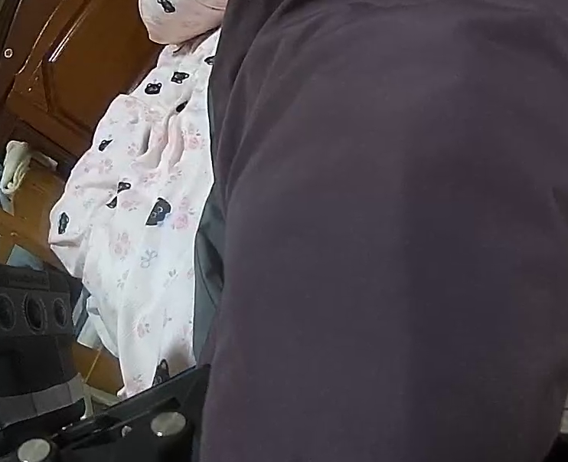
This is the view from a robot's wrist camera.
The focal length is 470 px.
### Does the gap between the lens and the point at (x=98, y=263) exceed 100 centimetres?
No.

### Does the gap between the lens and the point at (x=265, y=339) exceed 6 centimetres?
Yes.

### Does the gap between the lens and the point at (x=407, y=309) exceed 12 centimetres?
No.

### Does the gap between the lens and the point at (x=84, y=316) exceed 62 centimetres?
Yes.

### Does the gap between the lens and the point at (x=339, y=423) exceed 3 centimetres?
Yes.

### Does the gap between the lens and the point at (x=51, y=258) exceed 40 centimetres?
Yes.

### From where this photo was taken, how far away is the point at (x=455, y=53), in centimeters? Digits only.
7.2

### What's the spatial distance between the point at (x=84, y=316) and the point at (x=407, y=309), in centimeters? Digits only.
87.1

